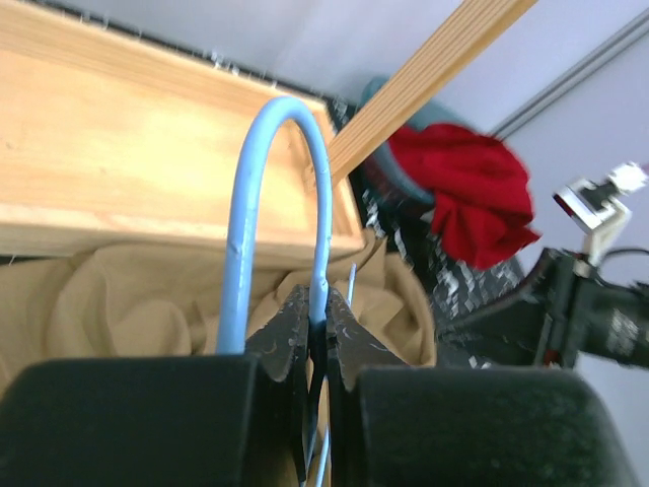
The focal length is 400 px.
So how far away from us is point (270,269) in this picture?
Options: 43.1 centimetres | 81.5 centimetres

43.1 centimetres

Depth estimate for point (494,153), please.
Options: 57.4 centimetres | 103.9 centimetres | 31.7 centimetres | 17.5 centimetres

57.4 centimetres

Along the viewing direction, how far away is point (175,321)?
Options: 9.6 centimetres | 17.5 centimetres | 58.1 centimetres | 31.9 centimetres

31.9 centimetres

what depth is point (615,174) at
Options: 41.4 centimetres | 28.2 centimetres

28.2 centimetres

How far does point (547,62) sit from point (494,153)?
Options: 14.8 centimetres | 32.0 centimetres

32.0 centimetres

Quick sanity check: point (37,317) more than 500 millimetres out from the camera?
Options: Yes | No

No

